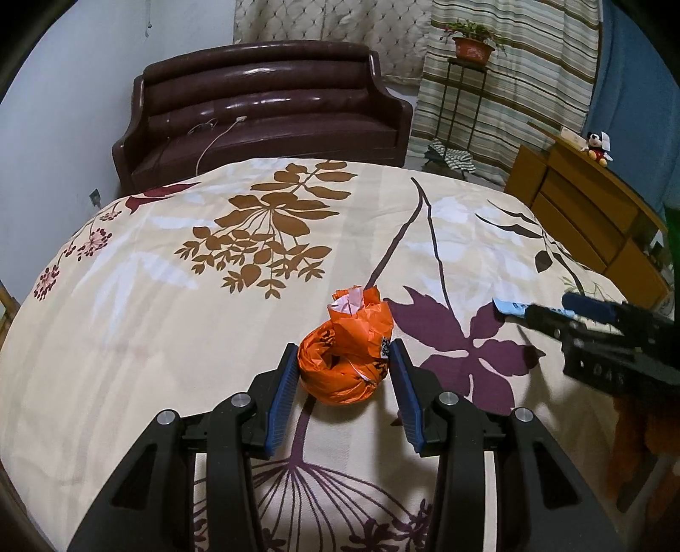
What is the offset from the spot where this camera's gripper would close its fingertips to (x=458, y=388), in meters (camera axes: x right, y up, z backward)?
(0.069, -0.027, -0.007)

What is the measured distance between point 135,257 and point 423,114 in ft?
7.61

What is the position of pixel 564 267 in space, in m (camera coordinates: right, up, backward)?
(0.276, 0.023, -0.240)

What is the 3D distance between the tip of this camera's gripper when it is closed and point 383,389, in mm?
32

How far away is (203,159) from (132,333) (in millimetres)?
1361

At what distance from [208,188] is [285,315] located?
0.804 ft

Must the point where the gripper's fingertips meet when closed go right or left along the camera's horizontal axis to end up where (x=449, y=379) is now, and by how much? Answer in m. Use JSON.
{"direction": "right", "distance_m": 0.064}

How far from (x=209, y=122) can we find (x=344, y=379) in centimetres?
186.8

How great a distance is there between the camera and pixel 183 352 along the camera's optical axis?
5.41 inches

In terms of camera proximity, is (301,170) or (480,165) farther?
(480,165)

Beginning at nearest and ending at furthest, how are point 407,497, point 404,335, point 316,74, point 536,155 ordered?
point 407,497 → point 404,335 → point 536,155 → point 316,74

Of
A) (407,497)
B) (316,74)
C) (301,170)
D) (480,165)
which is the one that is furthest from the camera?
(480,165)

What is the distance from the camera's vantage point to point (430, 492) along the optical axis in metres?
0.10

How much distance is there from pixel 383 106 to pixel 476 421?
6.565ft

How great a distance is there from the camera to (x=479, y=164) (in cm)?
180.3

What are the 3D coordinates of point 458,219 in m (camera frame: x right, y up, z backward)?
(0.140, 0.081, -0.291)

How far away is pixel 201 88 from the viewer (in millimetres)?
1226

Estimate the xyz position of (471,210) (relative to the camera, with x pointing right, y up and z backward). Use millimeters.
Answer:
(173, 101, -313)

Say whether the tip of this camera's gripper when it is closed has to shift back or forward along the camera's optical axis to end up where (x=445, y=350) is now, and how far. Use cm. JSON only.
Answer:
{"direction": "forward", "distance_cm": 2.5}

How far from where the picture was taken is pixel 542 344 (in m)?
0.16

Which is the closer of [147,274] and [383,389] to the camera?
[383,389]

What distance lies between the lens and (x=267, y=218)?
0.772ft

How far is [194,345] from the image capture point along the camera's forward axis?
0.14m

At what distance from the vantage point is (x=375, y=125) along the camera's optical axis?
1.51 meters

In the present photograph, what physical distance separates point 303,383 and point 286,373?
20 millimetres

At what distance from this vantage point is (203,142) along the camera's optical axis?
1.16 meters

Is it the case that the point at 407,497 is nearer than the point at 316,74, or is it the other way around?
the point at 407,497
